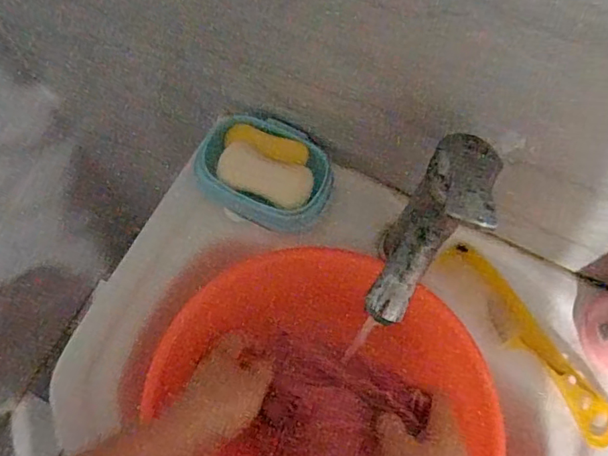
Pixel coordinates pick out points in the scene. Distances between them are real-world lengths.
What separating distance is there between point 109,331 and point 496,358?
35.7 cm

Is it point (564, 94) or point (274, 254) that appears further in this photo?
point (274, 254)

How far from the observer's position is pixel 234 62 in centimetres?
50.4

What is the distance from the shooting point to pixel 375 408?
1.474 feet

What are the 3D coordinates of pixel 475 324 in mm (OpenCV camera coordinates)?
(161, 91, 513)

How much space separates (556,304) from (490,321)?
0.06m

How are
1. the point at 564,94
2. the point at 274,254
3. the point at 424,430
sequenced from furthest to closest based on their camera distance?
the point at 274,254 → the point at 424,430 → the point at 564,94

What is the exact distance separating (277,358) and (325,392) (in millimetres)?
49

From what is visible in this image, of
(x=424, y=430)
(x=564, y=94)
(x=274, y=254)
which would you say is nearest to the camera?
(x=564, y=94)

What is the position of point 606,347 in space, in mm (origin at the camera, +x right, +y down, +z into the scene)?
(253, 100, 460)

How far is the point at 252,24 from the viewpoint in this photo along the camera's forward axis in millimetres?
491

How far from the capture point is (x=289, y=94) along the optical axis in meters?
0.51

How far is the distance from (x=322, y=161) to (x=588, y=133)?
0.722 ft

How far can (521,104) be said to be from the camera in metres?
0.38

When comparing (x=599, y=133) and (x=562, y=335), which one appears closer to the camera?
(x=599, y=133)

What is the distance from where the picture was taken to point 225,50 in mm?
498

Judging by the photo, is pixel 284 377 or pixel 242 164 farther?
pixel 242 164

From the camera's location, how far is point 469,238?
0.52 meters

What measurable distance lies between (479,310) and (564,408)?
0.347ft

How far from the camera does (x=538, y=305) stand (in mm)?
513

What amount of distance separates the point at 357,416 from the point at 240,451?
10.1 centimetres

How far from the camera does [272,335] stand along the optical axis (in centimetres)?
46.6

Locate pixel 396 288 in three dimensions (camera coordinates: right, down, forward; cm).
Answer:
(6.7, 4.4, 39.1)
